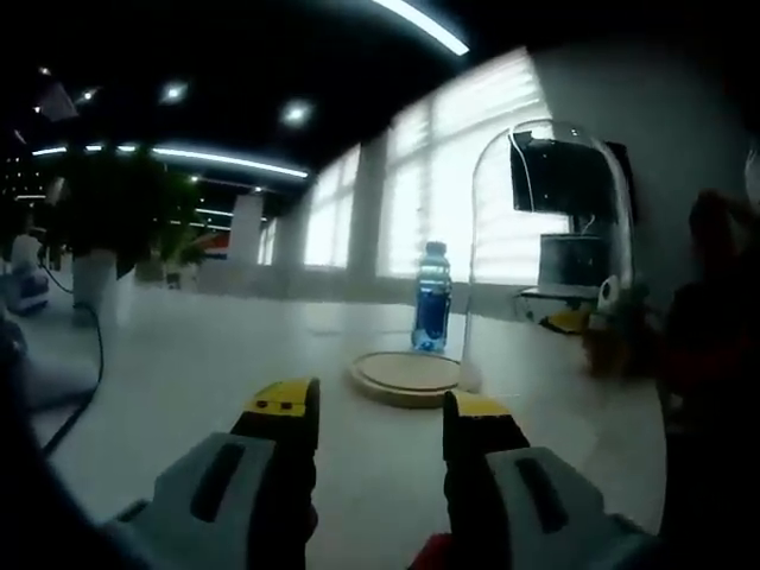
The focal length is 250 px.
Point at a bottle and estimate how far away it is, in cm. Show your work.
Pixel: (434, 279)
Endpoints: (417, 295), (451, 298)
Span in pixels = sqrt((451 - 417)**2 + (298 - 295)**2) = 34 px
Real span ~ 6.5 cm
Distance = focal length * real span / span in pixels = 250 * 6.5 / 34 = 47.8 cm
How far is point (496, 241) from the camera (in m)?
1.46
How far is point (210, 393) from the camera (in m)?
0.18
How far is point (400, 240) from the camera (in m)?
2.38
